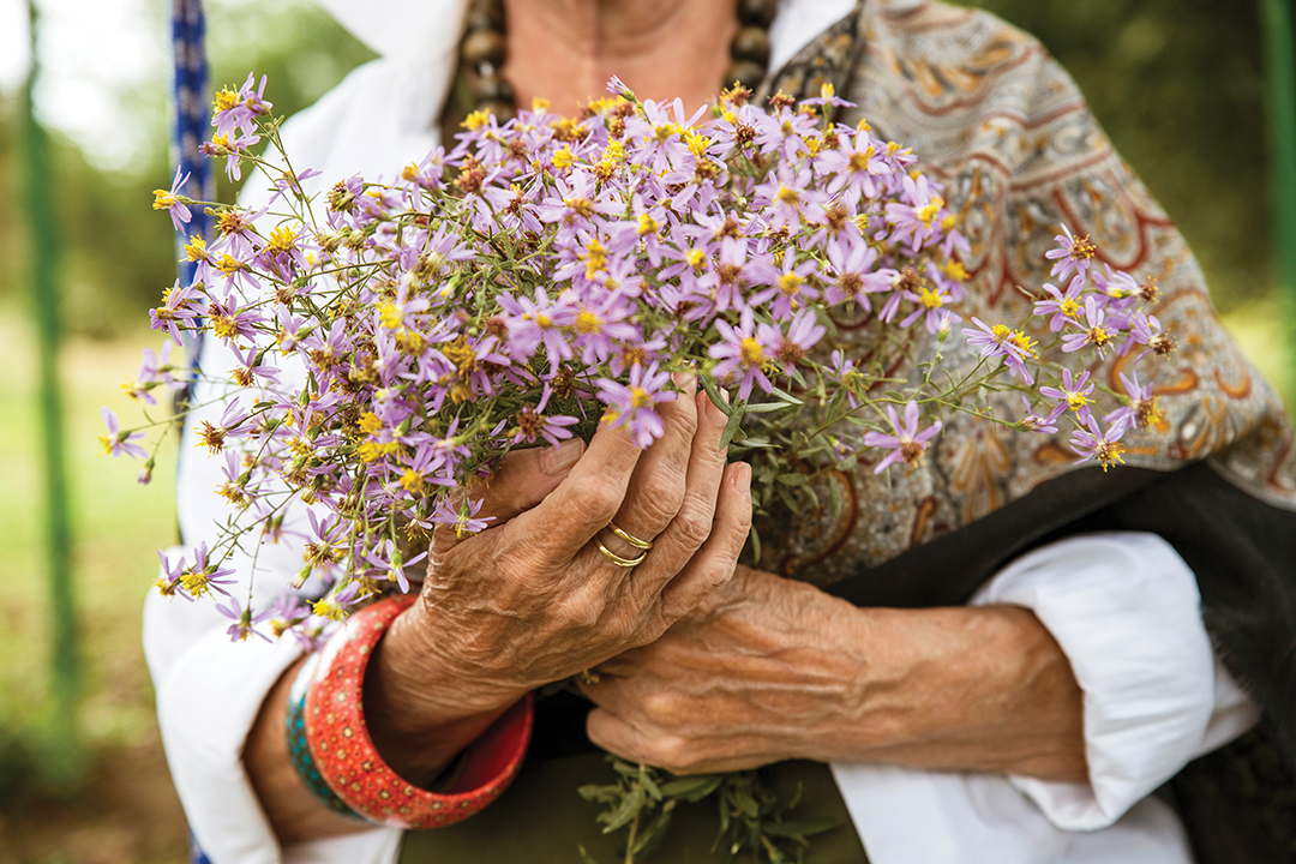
What's the range from the camera to the orange beaded bangle? Roughly is fine. Use a full sentence.
Answer:
The orange beaded bangle has a depth from the camera of 473 mm.
Would you say the orange beaded bangle is wider than 100 mm?
Answer:
No
